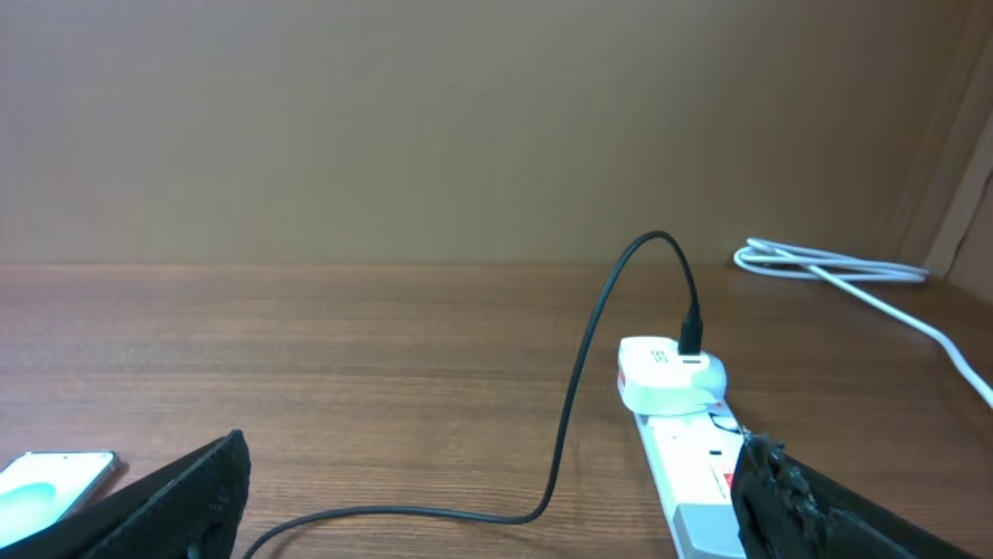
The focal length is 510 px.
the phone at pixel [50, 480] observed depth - 31 cm.
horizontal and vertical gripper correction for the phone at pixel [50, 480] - 28 cm left, 17 cm down.
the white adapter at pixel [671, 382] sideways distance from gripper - 12 cm right.
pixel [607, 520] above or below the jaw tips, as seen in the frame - Below.
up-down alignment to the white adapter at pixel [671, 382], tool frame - 13 cm down.
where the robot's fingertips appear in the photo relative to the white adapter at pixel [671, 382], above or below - Below.
